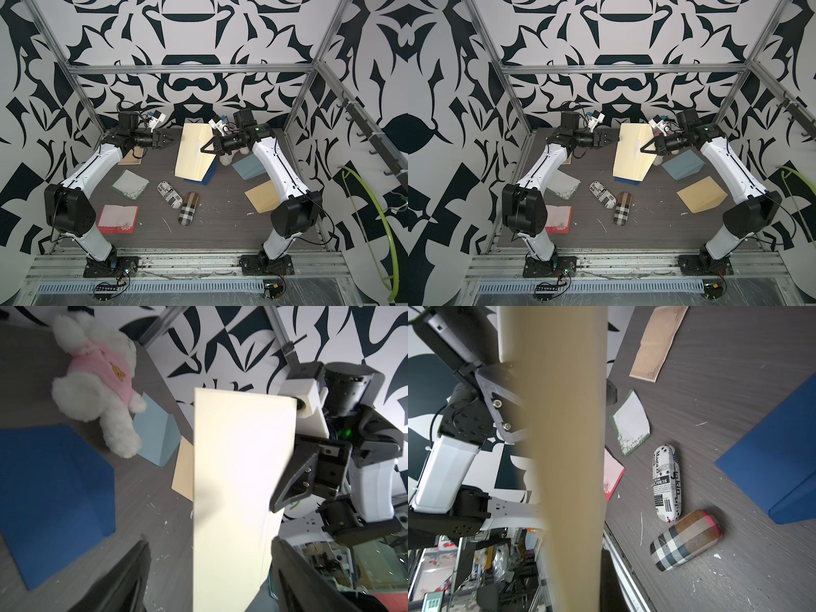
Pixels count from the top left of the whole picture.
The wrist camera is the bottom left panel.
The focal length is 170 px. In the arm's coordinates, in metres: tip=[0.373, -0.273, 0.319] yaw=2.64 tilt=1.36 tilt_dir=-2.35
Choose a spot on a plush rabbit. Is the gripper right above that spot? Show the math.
Plush rabbit: at (97, 386)
Going straight down, the gripper lands at: (33, 594)
Gap right in the image ≈ -0.091 m (measured in the arm's xy plane; from this camera angle, the point appears right of the landing spot)
Gap up in the image ≈ 0.250 m
Image right, in the arm's axes = (cos(yaw), sin(yaw)) = (cos(2.64), sin(2.64)) = (-0.877, 0.481)
Image up, in the arm's axes = (-sin(yaw), cos(yaw)) = (-0.481, -0.877)
Move = gap right × image right + gap up × image up = -0.091 × (-0.877, 0.481) + 0.250 × (-0.481, -0.877) = (-0.040, -0.263) m
New position = tip + move = (0.373, -0.273) + (-0.040, -0.263) = (0.333, -0.536) m
Length of the move = √((-0.040)² + (-0.263)²) = 0.266 m
Lined up (within 0.02 m)? 0.266 ≥ 0.02, so no
